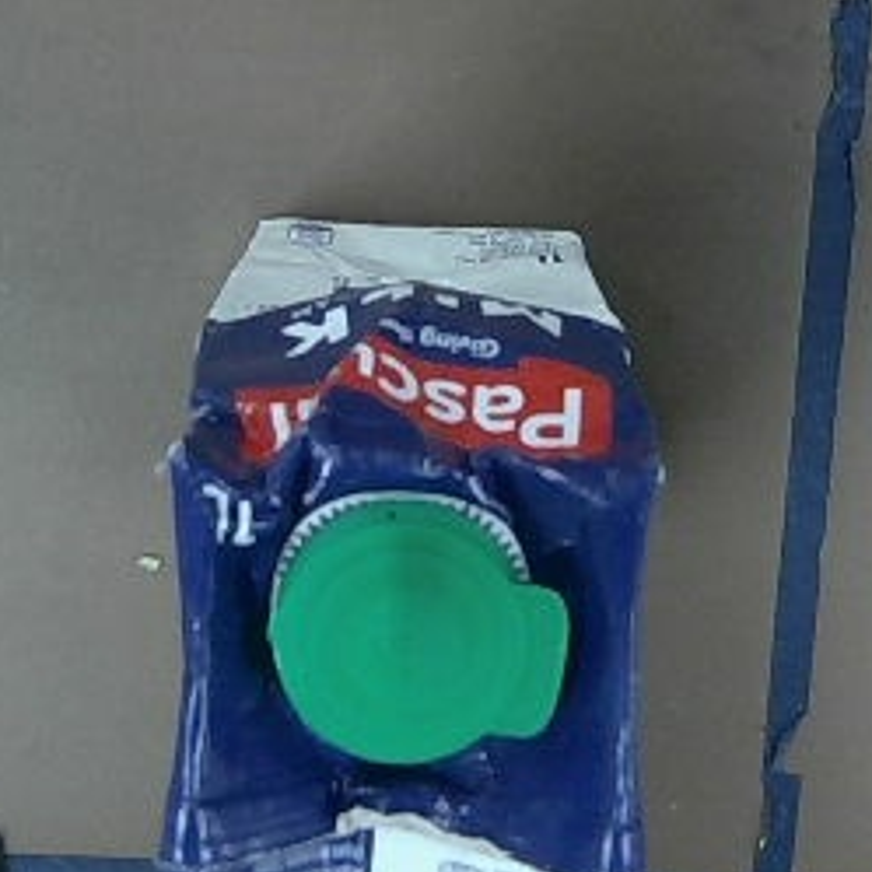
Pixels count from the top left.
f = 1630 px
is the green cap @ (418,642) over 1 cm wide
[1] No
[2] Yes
[2] Yes
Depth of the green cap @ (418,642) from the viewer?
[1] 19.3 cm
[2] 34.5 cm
[1] 19.3 cm
